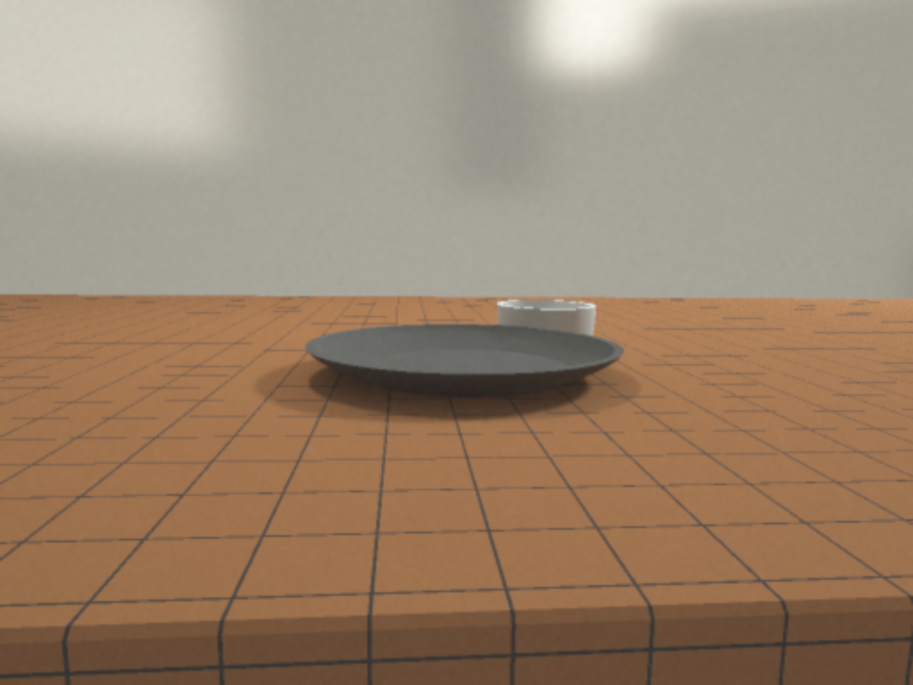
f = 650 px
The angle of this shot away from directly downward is 81°.
